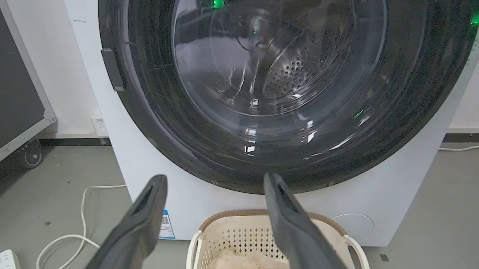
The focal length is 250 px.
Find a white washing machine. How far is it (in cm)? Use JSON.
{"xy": [298, 85], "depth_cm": 41.7}
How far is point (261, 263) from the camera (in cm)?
43.8
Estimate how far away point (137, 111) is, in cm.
39.4
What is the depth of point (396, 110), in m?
0.342
